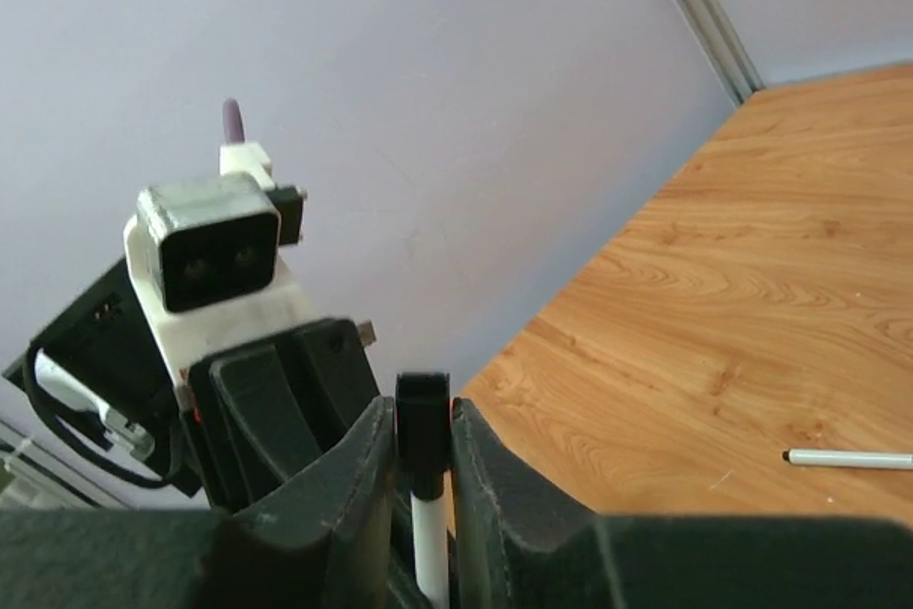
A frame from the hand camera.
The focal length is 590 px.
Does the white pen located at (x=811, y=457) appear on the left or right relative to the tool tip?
Right, no doubt.
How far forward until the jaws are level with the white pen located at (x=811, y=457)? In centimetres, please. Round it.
Estimated 10 centimetres.
